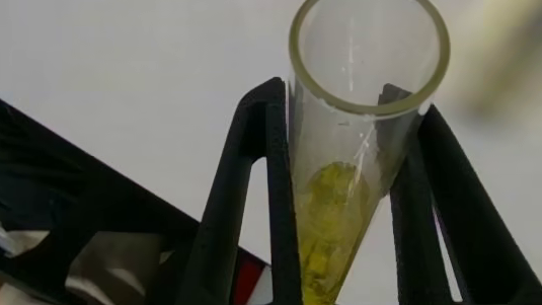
**Question:** In three-dimensional space, how far apart are the surface at [516, 119] and the surface at [194, 86] in centimeters? Leave out the unit.
**Answer:** 15.5

**Question:** Judging from the image, how far is the surface at [195, 41] from the surface at [468, 147] in centimeters? Leave out the unit.
**Answer:** 12.4

**Question:** Would you say the surface at [129, 219] or the surface at [194, 86] is farther from the camera?
**Answer:** surface at [129, 219]

**Question:** is the camera less than 10 centimeters away from the surface at [516, 119]
**Answer:** No.

**Question:** Give an estimate of the distance between the surface at [389, 276] and the surface at [129, 219]. In centimeters, please. Leave out the unit.
**Answer:** 84.7

**Question:** At what distance from the camera does the surface at [468, 147] appear in centimeters? Leave out the unit.
**Answer:** 25.7

**Question:** Between the surface at [195, 41] and the surface at [389, 276], what's closest to the camera?
**Answer:** surface at [195, 41]

